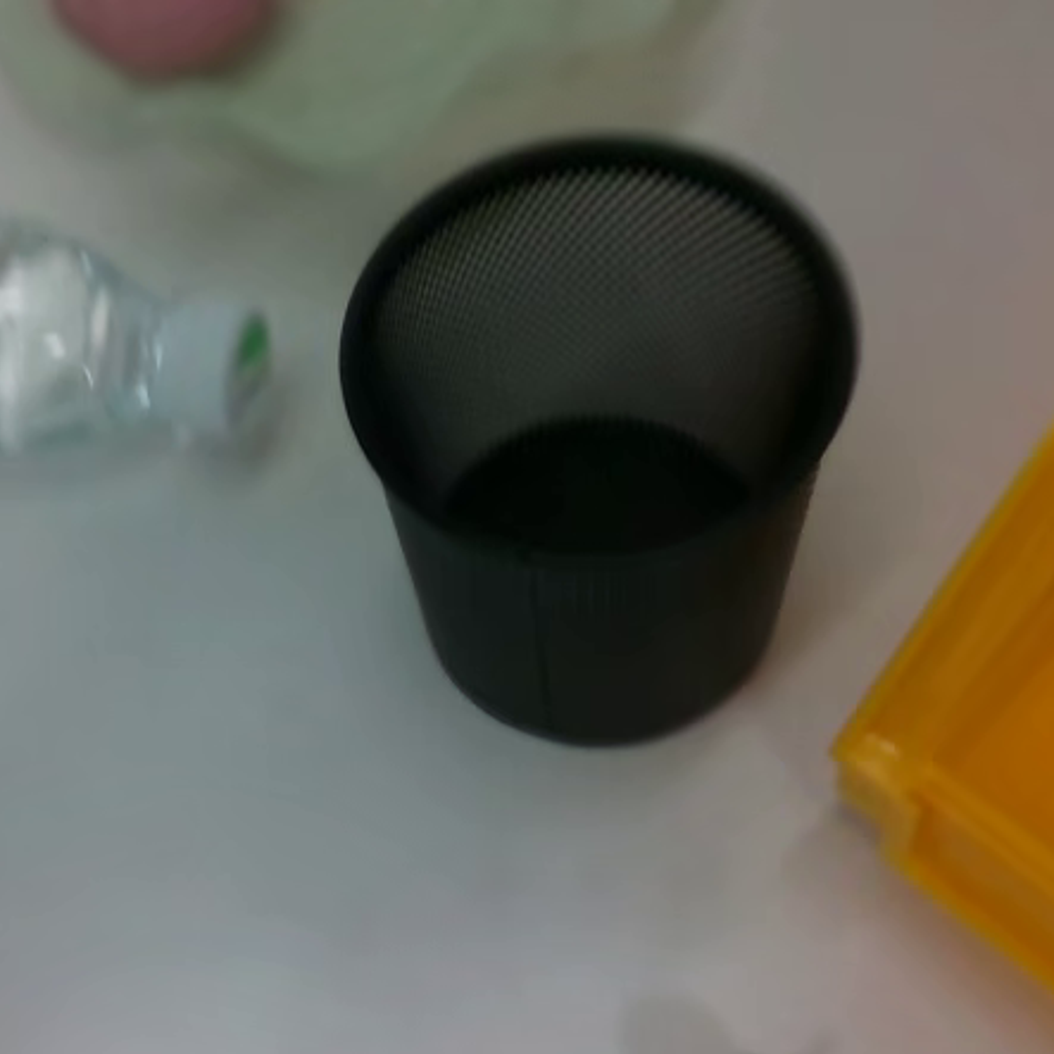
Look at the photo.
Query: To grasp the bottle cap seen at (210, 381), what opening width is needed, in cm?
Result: My estimate is 2.6 cm.
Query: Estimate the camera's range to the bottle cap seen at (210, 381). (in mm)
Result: I'd say 320 mm.
